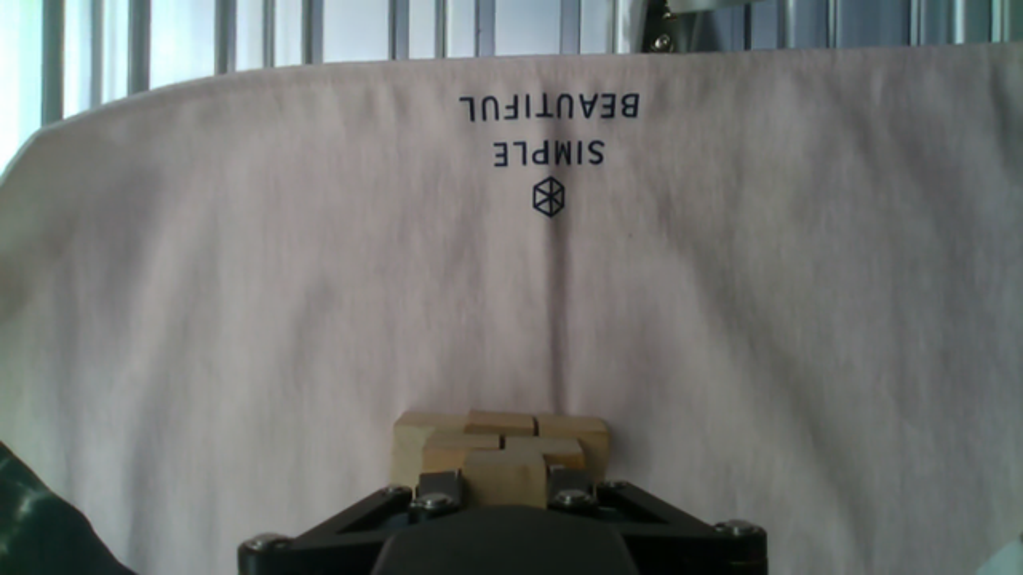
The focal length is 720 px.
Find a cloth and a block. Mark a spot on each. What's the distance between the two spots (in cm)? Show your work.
Cloth: at (290, 269), depth ≈ 33.4 cm
Block: at (488, 422), depth ≈ 31.3 cm
Offset in the image plane ≈ 11.4 cm
Depth offset = 33.4 - 31.3 = 2.1 cm
Total distance = sqrt(offset in the image plane^2 + depth offset^2) = sqrt(11.4^2 + 2.1^2) = 11.6 cm
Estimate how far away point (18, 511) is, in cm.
33.2
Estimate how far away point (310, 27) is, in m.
0.337
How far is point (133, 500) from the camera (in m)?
0.333
